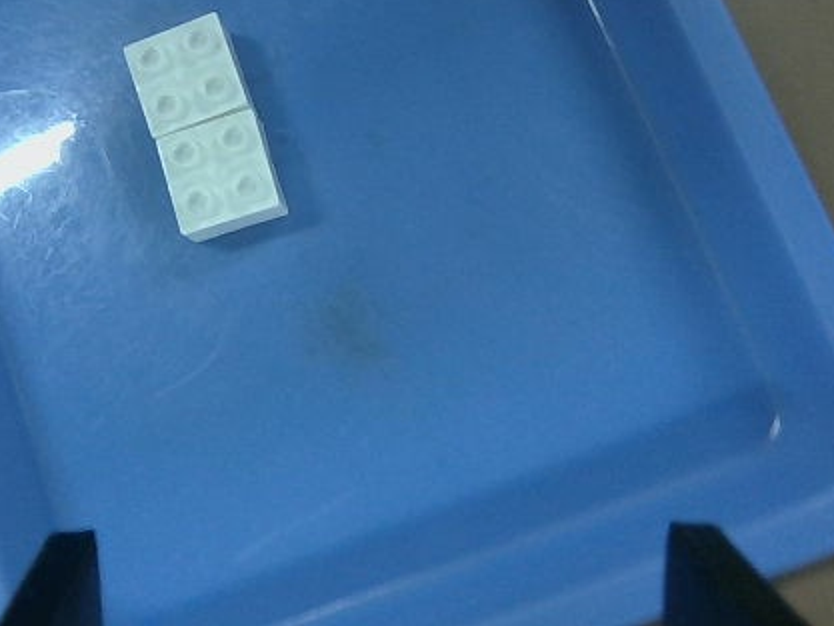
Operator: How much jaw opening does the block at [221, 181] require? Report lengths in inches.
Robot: A grasp on the block at [221, 181] requires a jaw opening of about 1.3 in.
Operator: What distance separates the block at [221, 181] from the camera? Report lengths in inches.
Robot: The block at [221, 181] is at a depth of 11.2 in.
